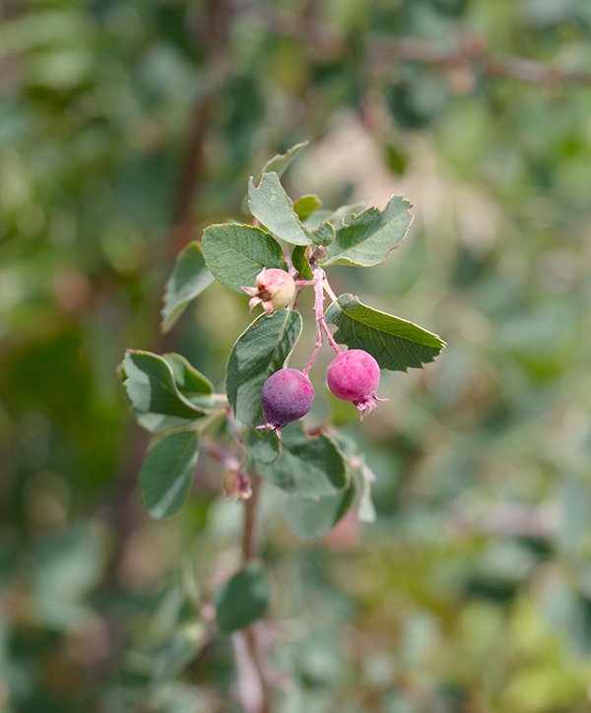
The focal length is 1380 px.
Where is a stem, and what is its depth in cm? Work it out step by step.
Pixel: (319, 314)
Opposite edges: (307, 374), (318, 267)
Apparent size = √((318 − 307)² + (374 − 267)²) = 108 px
Real size ≈ 1.8 cm
Distance from the camera = focal length × real size / apparent size = 1380 × 1.8 / 108 = 23.0 cm
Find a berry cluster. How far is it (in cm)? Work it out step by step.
Pixel: (295, 382)
Opposite edges: (272, 270), (362, 416)
Apparent size = √((362 − 272)² + (416 − 270)²) = 172 px
Real size ≈ 2.8 cm
Distance from the camera = focal length × real size / apparent size = 1380 × 2.8 / 172 = 22.5 cm
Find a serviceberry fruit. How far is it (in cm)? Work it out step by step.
Pixel: (286, 398)
Opposite edges: (269, 427), (300, 371)
Apparent size = √((300 − 269)² + (427 − 371)²) = 64 px
Real size ≈ 1.0 cm
Distance from the camera = focal length × real size / apparent size = 1380 × 1.0 / 64 = 21.6 cm
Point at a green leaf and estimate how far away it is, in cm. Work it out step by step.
Pixel: (382, 335)
Opposite edges: (326, 311), (434, 357)
Apparent size = √((434 − 326)² + (357 − 311)²) = 117 px
Real size ≈ 2.0 cm
Distance from the camera = focal length × real size / apparent size = 1380 × 2.0 / 117 = 23.6 cm
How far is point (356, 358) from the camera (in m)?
0.223
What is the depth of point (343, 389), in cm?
22.3
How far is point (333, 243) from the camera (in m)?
0.235
